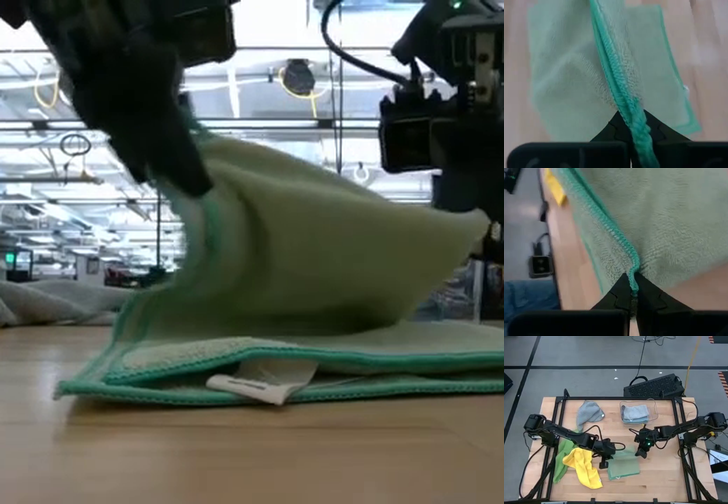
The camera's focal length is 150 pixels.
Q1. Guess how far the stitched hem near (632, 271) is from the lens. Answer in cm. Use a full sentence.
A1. The depth at the stitched hem near (632, 271) is 10.2 centimetres.

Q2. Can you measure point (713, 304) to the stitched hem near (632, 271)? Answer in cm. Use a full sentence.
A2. The Euclidean distance from point (713, 304) to the stitched hem near (632, 271) measures 8.7 centimetres.

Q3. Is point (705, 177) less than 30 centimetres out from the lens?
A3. yes

